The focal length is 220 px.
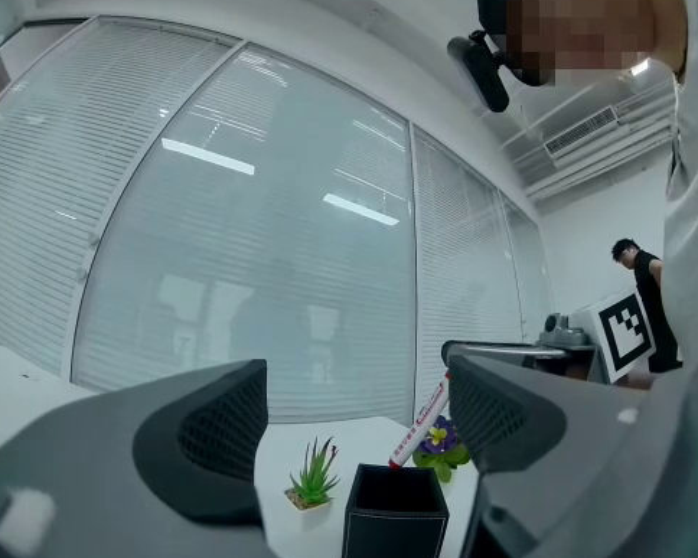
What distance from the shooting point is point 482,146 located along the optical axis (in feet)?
5.539

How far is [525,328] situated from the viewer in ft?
4.454

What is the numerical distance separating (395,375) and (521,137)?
10.041 feet

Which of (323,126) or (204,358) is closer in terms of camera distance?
(204,358)

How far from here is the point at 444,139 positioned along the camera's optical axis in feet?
4.362

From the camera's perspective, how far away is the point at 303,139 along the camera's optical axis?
76.1 centimetres

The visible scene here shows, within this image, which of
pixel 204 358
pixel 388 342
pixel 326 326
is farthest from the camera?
pixel 388 342

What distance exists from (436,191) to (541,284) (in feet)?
5.510

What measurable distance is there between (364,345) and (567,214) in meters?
3.087

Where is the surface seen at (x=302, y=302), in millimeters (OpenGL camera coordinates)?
(-142, -71, -659)

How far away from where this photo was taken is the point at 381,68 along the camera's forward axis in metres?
1.167

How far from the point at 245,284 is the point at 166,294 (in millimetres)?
216

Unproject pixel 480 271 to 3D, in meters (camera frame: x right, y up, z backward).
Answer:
(0.779, 0.030, -1.159)

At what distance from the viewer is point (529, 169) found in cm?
217.7

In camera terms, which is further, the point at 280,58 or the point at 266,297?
the point at 280,58

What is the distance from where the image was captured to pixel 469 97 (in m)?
1.703

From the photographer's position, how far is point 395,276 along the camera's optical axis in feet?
2.769
